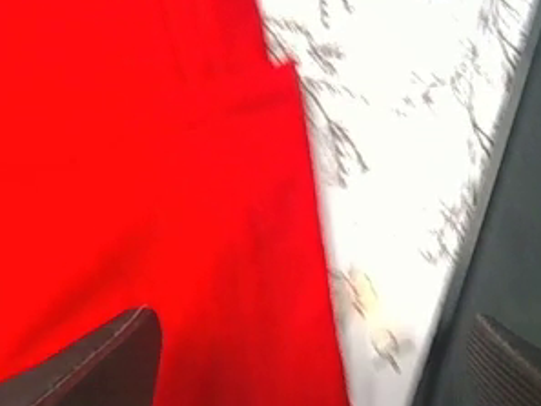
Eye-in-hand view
Point (489, 355) is less than 30 cm from camera, true?
yep
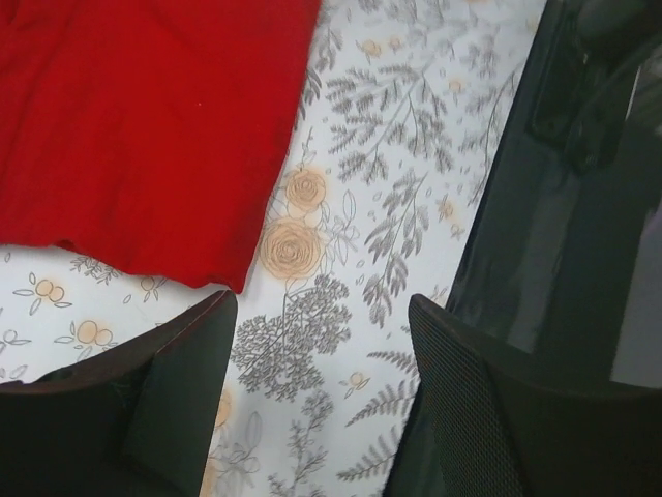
Point (20, 127) is less than 54 cm from camera, true?
yep
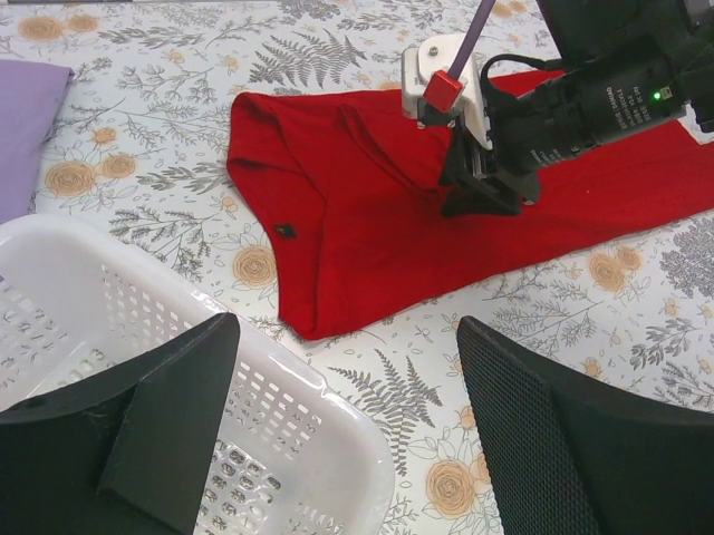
Point (54, 495) is less than 10 cm from camera, true?
yep
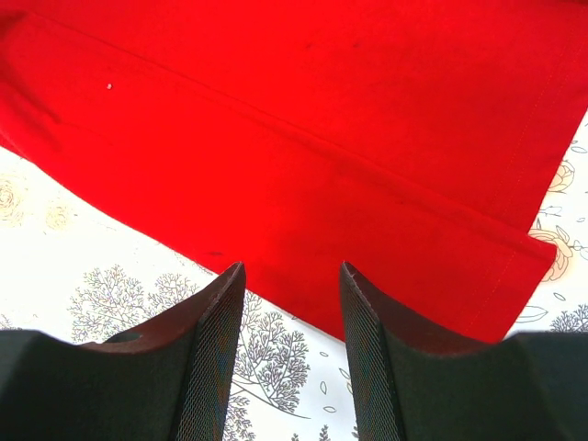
Point (438, 200) is less than 30 cm from camera, true?
yep
